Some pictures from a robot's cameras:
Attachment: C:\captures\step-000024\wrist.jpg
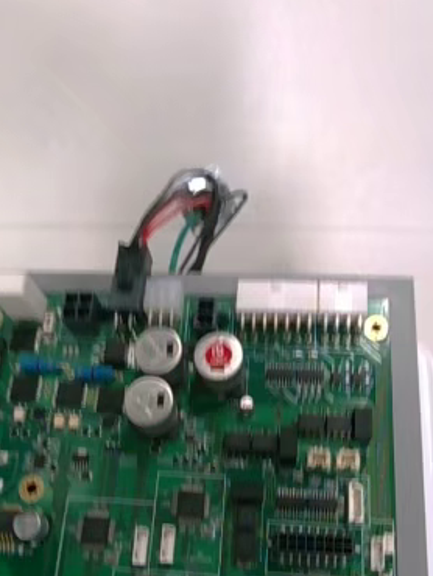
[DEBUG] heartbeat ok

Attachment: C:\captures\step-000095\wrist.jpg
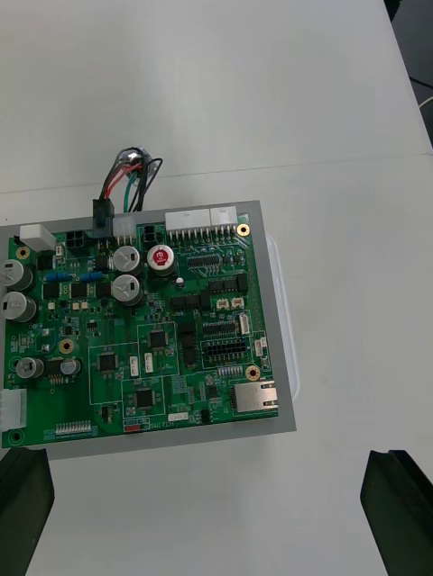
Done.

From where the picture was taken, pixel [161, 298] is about 242 mm away.
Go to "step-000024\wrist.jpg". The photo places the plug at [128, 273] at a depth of 243 mm.
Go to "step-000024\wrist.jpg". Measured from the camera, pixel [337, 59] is 514 mm away.
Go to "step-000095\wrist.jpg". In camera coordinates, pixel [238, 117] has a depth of 454 mm.
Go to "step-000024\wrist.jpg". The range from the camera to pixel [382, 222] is 430 mm.
